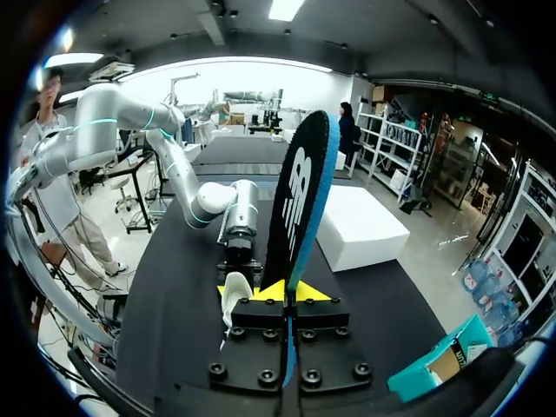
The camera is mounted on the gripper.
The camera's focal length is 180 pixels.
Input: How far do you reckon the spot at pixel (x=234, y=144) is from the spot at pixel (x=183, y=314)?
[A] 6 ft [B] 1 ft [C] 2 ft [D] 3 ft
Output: A
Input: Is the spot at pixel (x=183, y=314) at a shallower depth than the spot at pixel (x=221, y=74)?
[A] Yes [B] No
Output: A
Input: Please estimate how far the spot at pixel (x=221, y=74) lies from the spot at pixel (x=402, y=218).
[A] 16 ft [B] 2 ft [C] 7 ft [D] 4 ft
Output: A
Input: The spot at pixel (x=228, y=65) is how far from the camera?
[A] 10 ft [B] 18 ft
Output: A
